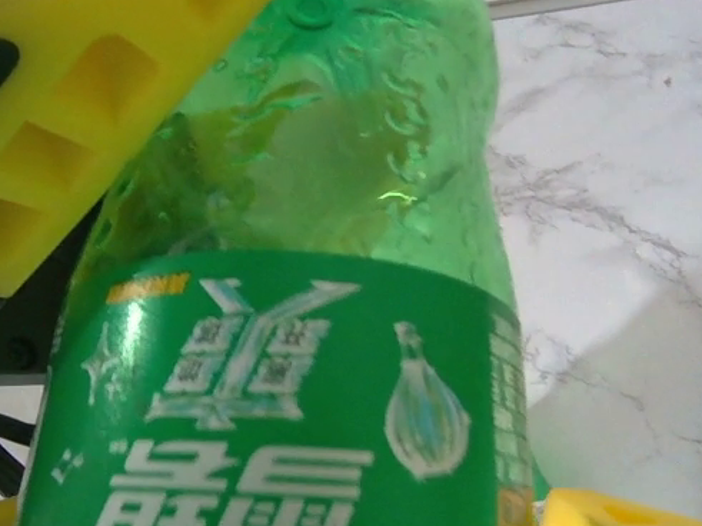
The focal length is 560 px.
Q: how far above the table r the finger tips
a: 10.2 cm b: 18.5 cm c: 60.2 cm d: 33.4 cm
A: d: 33.4 cm
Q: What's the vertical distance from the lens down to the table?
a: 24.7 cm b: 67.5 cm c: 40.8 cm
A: c: 40.8 cm
